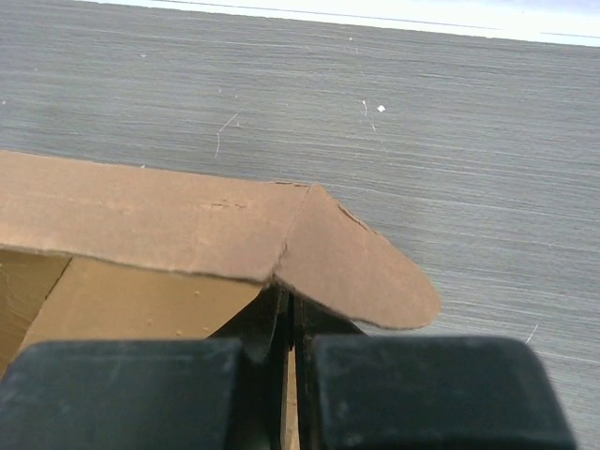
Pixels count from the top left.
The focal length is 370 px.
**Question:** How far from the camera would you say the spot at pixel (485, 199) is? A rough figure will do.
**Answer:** 35 cm

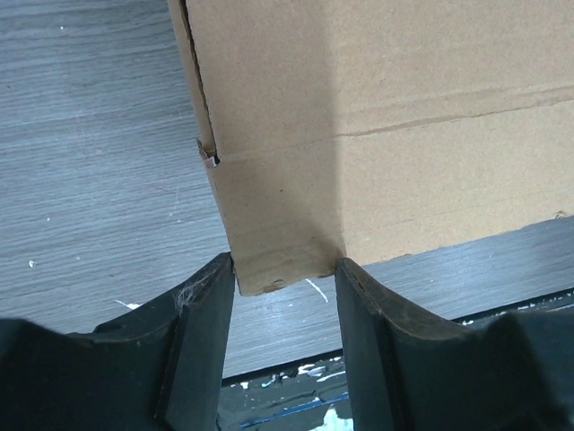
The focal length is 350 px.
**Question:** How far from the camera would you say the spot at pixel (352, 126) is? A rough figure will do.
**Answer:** 12 cm

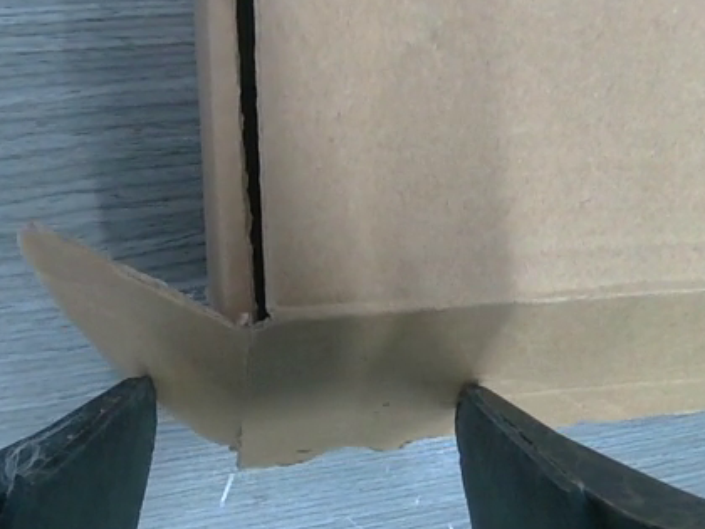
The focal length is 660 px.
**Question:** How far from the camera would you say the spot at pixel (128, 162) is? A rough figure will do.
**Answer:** 16 cm

